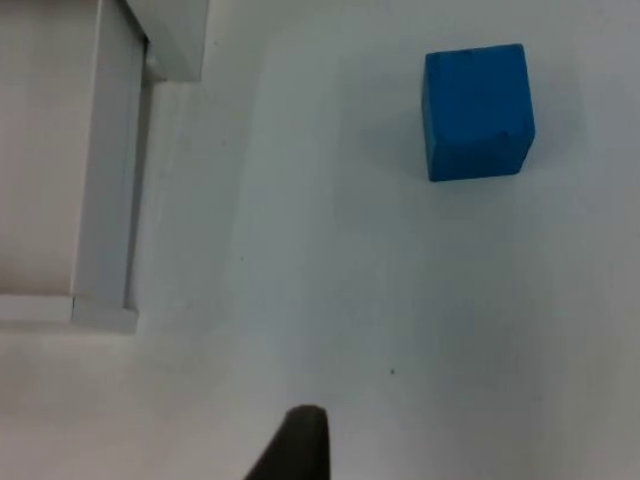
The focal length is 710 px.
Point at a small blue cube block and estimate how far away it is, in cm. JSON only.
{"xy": [480, 131], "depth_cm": 34.6}
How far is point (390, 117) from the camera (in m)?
0.406
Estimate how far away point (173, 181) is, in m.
0.401
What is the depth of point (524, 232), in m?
0.381
